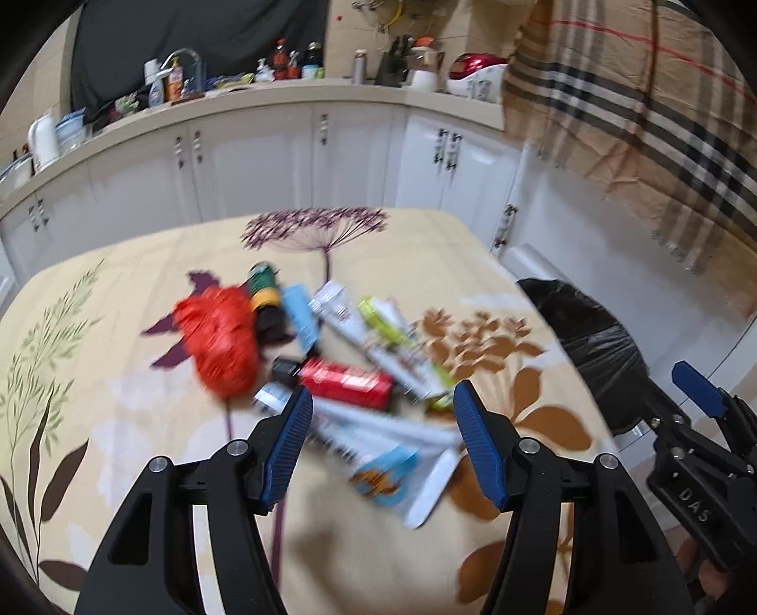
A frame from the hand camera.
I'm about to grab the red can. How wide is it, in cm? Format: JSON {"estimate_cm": 2.0}
